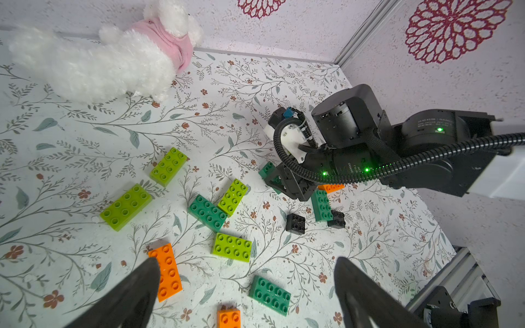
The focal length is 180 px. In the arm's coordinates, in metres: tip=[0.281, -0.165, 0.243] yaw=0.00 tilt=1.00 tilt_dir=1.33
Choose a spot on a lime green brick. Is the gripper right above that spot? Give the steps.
Lime green brick: pixel (168, 166)
Going straight down, the gripper lands at: (198, 267)
Offset right in the image ≈ -0.072 m
Offset up in the image ≈ 0.147 m
Image right, in the arm's axes = (cos(yaw), sin(yaw)) = (cos(0.00), sin(0.00)) = (1.000, 0.000)
Image up, in the arm's axes = (-sin(yaw), cos(yaw)) = (0.000, 1.000)
Move = offset right * image right + offset up * image up = -0.072 * (1.000, 0.000) + 0.147 * (0.000, 1.000) = (-0.072, 0.147) m
New position = tip + move = (0.281, -0.165) + (-0.072, 0.147) = (0.209, -0.018) m
Distance to move = sqrt((-0.072)^2 + 0.147^2) = 0.164 m
Lined up (within 0.02 m)? 0.164 >= 0.02, so no
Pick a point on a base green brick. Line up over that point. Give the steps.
Base green brick: pixel (133, 201)
Going straight down, the gripper lands at: (198, 267)
Offset right in the image ≈ -0.110 m
Offset up in the image ≈ 0.085 m
Image right, in the arm's axes = (cos(yaw), sin(yaw)) = (cos(0.00), sin(0.00)) = (1.000, 0.000)
Image up, in the arm's axes = (-sin(yaw), cos(yaw)) = (0.000, 1.000)
Move = offset right * image right + offset up * image up = -0.110 * (1.000, 0.000) + 0.085 * (0.000, 1.000) = (-0.110, 0.085) m
New position = tip + move = (0.281, -0.165) + (-0.110, 0.085) = (0.171, -0.080) m
Distance to move = sqrt((-0.110)^2 + 0.085^2) = 0.139 m
Lined up to begin with (within 0.02 m)? 0.139 >= 0.02, so no
